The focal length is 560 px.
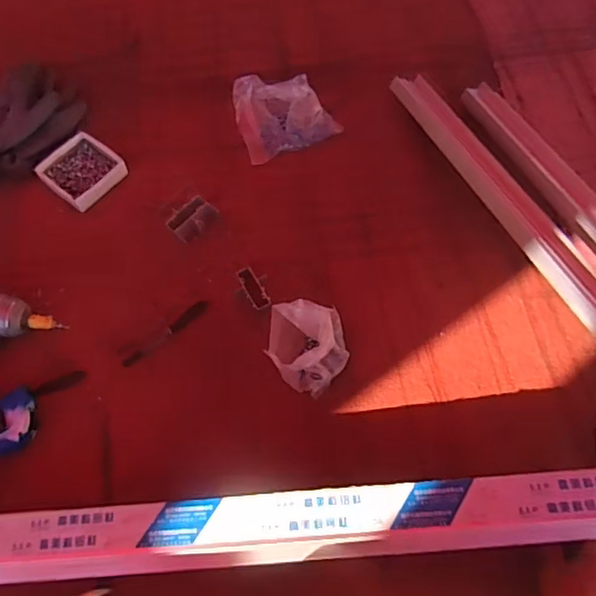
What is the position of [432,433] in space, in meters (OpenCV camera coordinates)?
(0.160, 0.160, 0.698)

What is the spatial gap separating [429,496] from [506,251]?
0.377 metres

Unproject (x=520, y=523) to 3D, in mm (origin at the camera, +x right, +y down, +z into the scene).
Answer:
(213, 215, 573)

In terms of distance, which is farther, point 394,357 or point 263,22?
point 263,22

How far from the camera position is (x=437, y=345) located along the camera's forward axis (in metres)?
0.746

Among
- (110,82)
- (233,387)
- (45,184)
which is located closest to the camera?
(233,387)

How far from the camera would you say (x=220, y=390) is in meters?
0.694

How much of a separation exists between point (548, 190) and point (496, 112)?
0.171 metres

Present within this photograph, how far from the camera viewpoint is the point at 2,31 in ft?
3.092

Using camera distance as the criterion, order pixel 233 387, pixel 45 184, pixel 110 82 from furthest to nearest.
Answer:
pixel 110 82 > pixel 45 184 > pixel 233 387

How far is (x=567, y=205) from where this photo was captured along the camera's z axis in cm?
73.6

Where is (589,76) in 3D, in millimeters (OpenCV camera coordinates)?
(495, -381, 961)

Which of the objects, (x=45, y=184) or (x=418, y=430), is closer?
(x=418, y=430)

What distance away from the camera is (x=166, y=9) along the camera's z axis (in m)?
1.009

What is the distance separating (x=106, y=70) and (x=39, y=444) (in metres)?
0.630

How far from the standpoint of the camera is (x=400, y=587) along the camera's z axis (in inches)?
25.68

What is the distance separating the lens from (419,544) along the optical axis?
1.861 feet

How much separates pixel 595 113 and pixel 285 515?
2.623 feet

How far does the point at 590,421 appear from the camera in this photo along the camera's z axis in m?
0.712

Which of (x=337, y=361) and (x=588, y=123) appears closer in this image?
(x=337, y=361)

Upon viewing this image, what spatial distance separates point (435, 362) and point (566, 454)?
180mm

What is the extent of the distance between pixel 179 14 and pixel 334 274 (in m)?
0.617

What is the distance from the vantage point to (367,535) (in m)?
0.571
